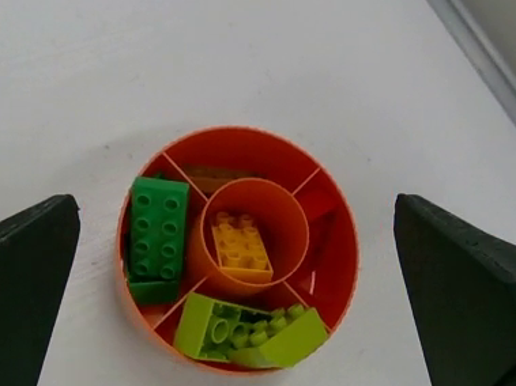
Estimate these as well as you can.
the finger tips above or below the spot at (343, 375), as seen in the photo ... above
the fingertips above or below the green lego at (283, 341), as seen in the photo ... above
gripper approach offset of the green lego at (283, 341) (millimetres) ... 17
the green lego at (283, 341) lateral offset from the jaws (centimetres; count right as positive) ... 2
